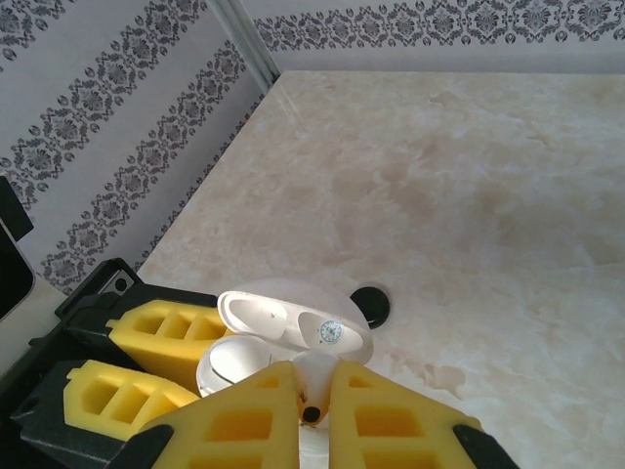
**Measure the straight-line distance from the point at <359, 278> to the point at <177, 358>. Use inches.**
14.1

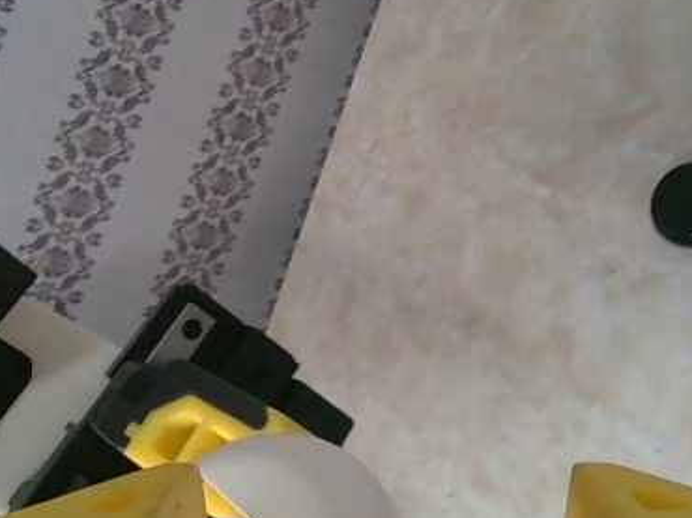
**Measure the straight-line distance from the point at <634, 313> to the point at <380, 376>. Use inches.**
9.2

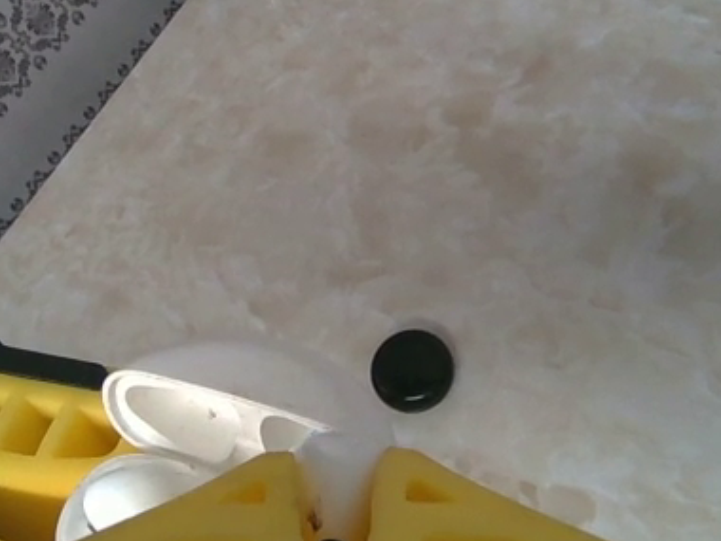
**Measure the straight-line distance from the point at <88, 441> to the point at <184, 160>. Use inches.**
20.1

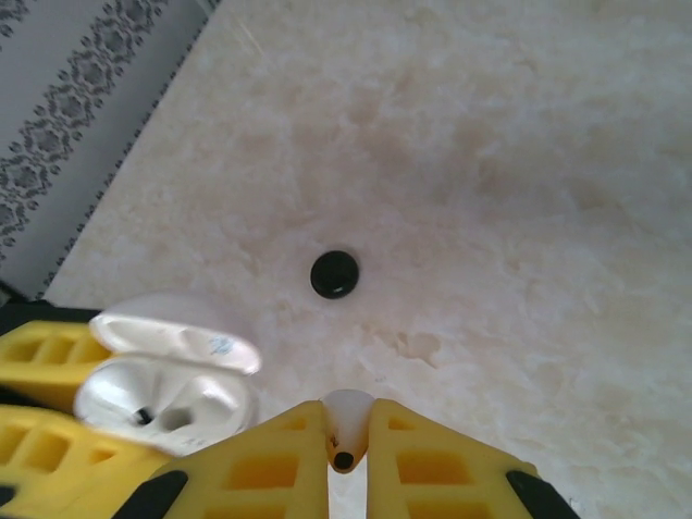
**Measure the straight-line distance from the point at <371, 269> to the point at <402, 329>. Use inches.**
2.7

